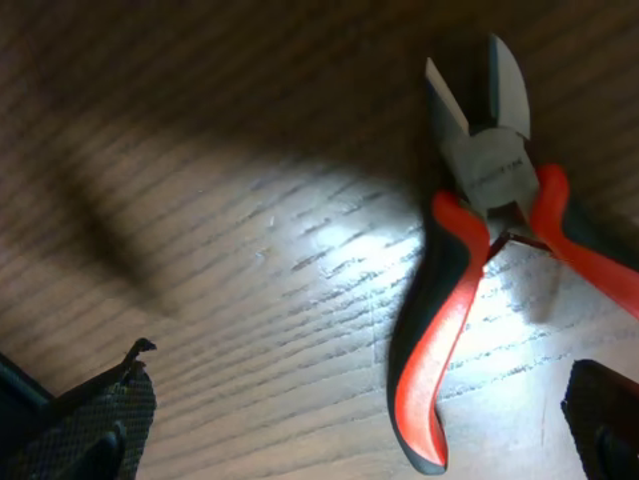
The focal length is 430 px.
### Which is nearer to us in this shot, the point at (418, 351) or the point at (510, 159)?
The point at (510, 159).

### What's the depth of the pliers near (506, 240) in this frame?
9.0 centimeters.

### Give the depth of the point at (67, 62) relative to the camera.
8.6 centimeters.

### the depth at the point at (454, 184)?
8.8 centimeters.

### What distance separates the point at (196, 255) from the camera?
10.4 centimeters.

### How much distance separates the camera from the point at (603, 100)?
7.7 centimeters.

### Does the gap between the lens and the point at (370, 136) exceed 10 centimeters? (yes/no)
No.

